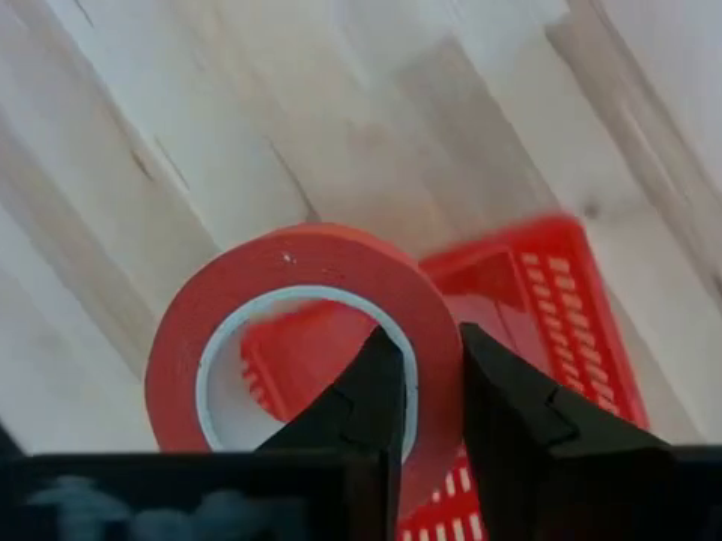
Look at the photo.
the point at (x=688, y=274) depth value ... 0.216 metres
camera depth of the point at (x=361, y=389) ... 0.075 metres
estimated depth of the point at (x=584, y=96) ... 0.200 metres
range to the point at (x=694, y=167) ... 0.204 metres
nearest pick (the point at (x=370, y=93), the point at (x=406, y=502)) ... the point at (x=406, y=502)
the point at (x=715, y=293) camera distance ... 0.217 metres
